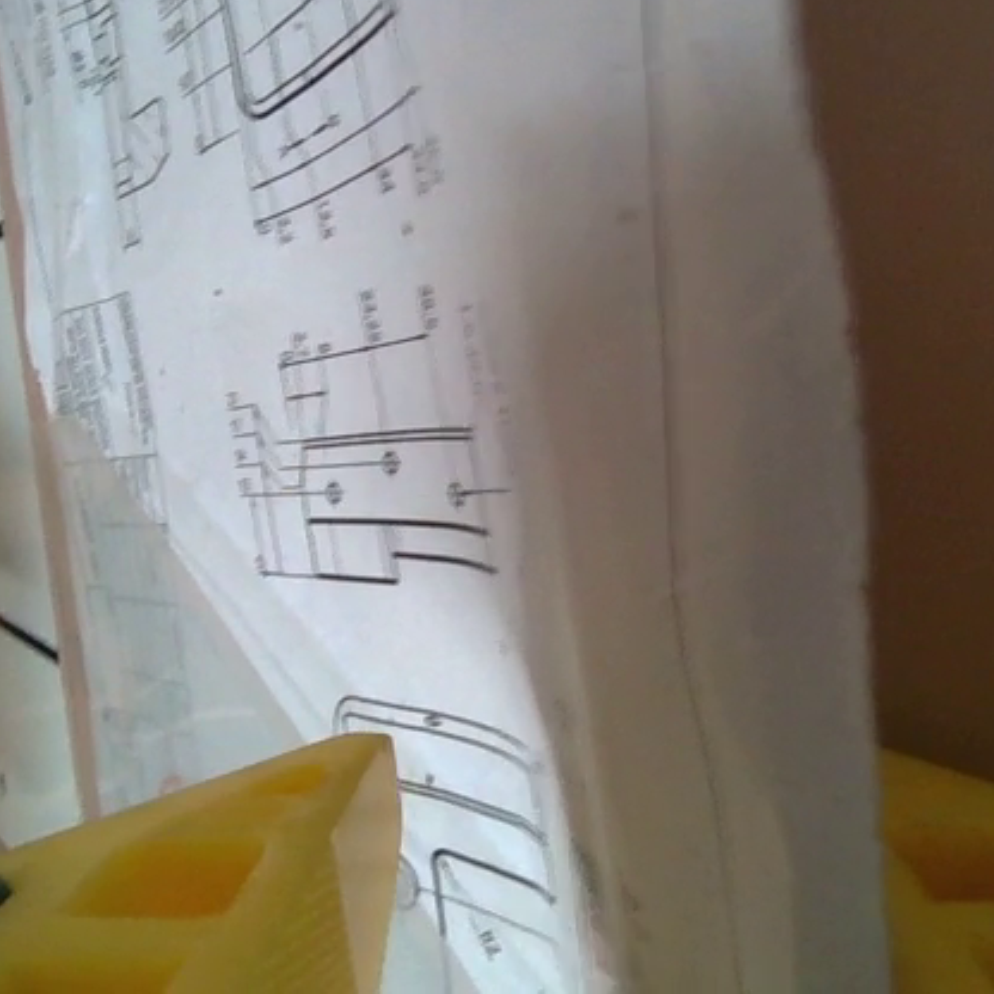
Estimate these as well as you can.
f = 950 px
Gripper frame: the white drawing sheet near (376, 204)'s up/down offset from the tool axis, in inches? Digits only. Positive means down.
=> -1.8
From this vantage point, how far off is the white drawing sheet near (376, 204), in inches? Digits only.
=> 4.4
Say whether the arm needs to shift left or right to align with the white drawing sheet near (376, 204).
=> left
